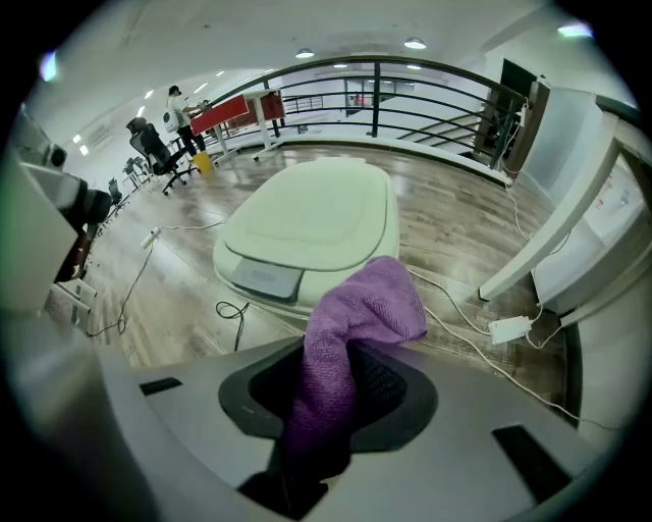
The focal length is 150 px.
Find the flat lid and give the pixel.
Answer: x=307, y=219
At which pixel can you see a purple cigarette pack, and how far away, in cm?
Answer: I don't see a purple cigarette pack.
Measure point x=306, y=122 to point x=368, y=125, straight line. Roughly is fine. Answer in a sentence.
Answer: Going straight from point x=306, y=122 to point x=368, y=125 covers 81 cm.
